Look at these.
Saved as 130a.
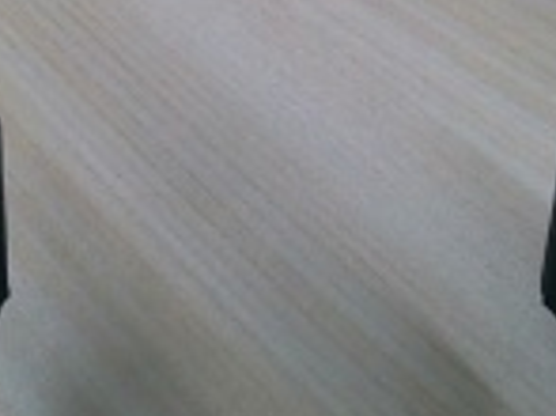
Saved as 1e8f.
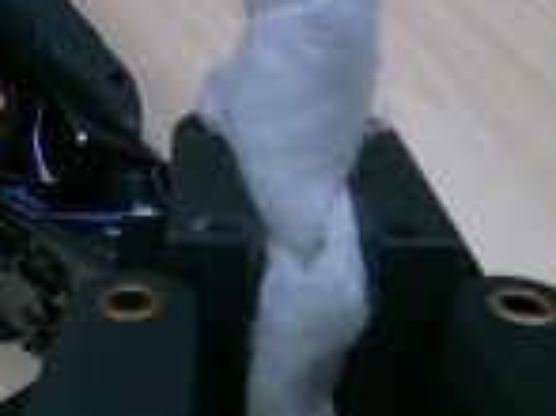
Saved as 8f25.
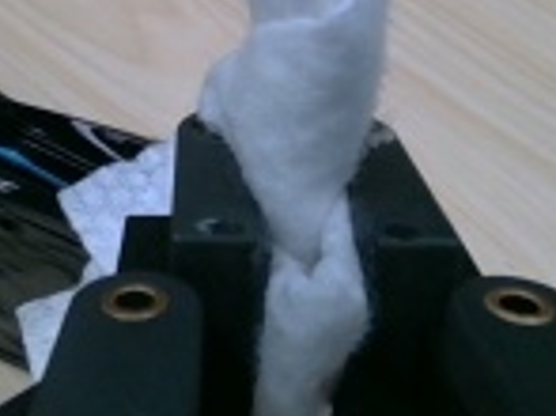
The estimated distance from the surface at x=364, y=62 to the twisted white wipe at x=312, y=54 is 0.6 centimeters.
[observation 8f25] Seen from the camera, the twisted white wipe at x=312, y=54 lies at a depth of 8.4 centimeters.
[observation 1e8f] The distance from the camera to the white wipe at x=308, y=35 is 8.1 centimeters.
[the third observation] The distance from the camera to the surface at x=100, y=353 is 6.4 centimeters.
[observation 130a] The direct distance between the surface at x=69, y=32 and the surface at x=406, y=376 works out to 8.2 centimeters.
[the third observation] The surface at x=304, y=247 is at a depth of 8.6 centimeters.
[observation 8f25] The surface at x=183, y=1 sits 25.3 centimeters from the camera.
